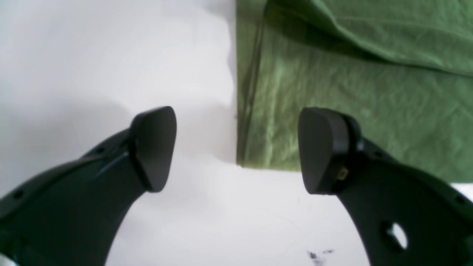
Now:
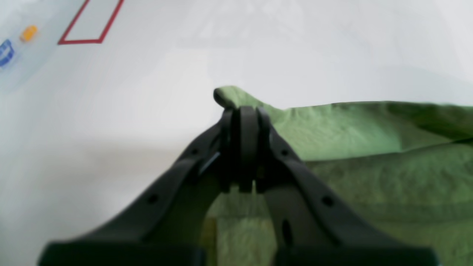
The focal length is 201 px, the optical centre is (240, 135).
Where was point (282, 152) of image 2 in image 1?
on the gripper
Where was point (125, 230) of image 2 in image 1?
on the gripper
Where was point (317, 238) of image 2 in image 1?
on the gripper
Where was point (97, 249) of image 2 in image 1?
on the gripper
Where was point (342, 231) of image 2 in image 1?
on the gripper
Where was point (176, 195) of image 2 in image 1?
on the gripper
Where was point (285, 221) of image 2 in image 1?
on the gripper
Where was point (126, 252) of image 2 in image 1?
on the gripper
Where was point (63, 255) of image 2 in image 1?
on the gripper
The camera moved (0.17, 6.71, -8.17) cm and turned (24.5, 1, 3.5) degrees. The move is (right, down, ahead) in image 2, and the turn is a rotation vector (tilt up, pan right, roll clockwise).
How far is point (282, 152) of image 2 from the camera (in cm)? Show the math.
Match in image 1: it moves with the camera, so can't triangulate
Depth ≈ 8.8 cm
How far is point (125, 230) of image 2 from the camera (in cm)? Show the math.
Match in image 1: it moves with the camera, so can't triangulate
Depth ≈ 5.2 cm
